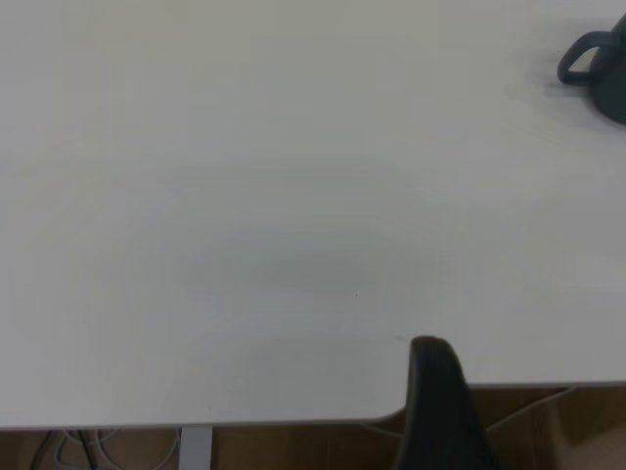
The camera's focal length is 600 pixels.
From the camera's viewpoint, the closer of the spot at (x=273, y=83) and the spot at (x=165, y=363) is the spot at (x=165, y=363).
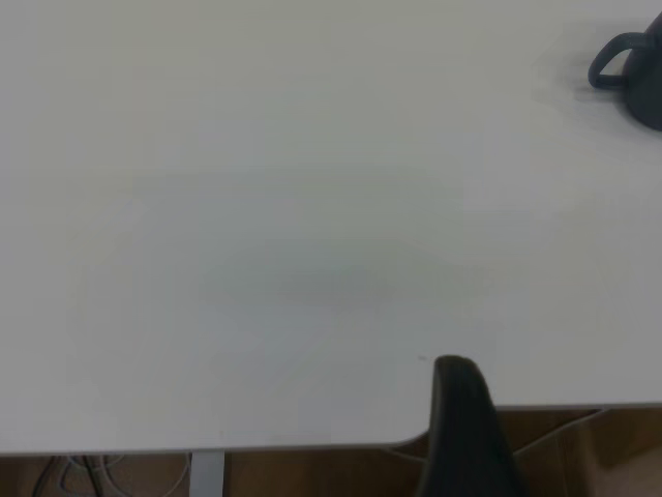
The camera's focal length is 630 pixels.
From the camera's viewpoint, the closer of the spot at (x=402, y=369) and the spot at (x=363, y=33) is the spot at (x=402, y=369).
